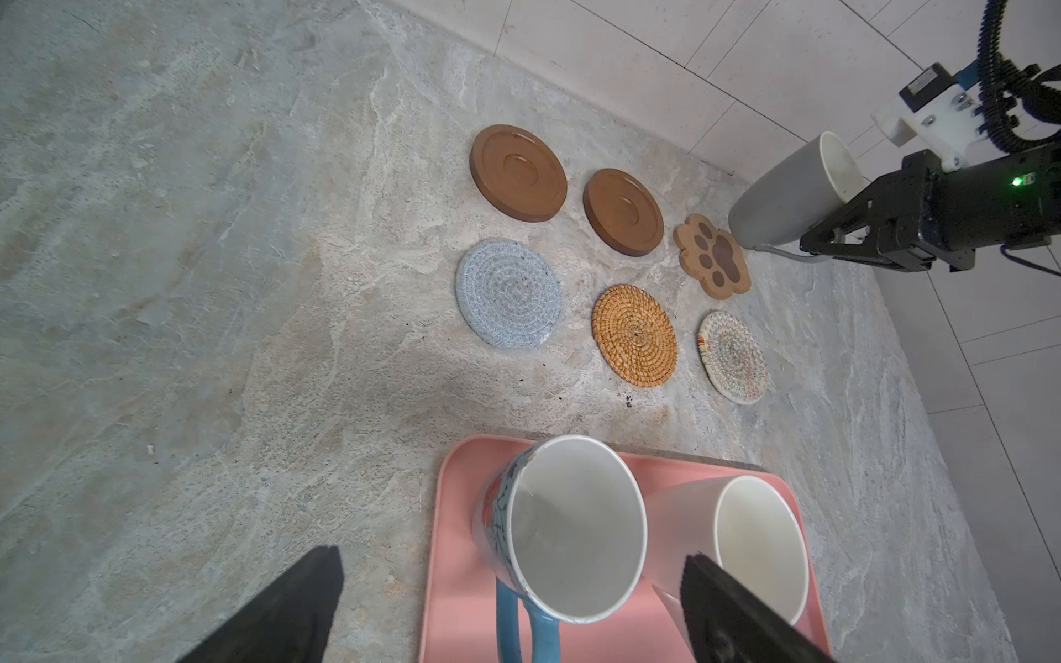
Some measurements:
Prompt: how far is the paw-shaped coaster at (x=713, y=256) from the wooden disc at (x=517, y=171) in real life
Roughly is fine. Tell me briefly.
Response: Estimated: 0.28 meters.

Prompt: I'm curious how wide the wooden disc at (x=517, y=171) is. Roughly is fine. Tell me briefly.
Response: Just about 0.11 meters.

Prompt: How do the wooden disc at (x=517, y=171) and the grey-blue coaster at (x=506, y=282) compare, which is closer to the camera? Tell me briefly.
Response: The grey-blue coaster is closest.

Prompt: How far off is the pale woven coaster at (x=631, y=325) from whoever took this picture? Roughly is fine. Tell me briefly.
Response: Somewhere near 0.39 meters.

